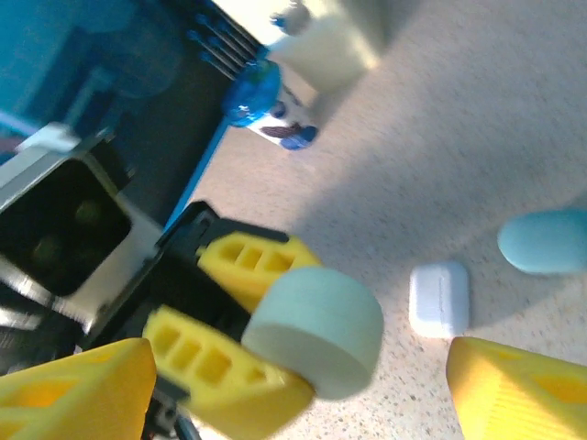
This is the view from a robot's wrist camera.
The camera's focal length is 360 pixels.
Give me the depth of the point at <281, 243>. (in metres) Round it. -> approx. 0.14 m
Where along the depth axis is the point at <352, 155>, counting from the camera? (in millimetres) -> approx. 433 mm
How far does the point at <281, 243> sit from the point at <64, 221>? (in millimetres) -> approx. 76 mm
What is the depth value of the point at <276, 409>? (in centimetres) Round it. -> approx. 11 cm
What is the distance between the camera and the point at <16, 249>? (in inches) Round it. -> approx. 4 in
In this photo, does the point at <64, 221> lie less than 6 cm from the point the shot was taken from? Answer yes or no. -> no
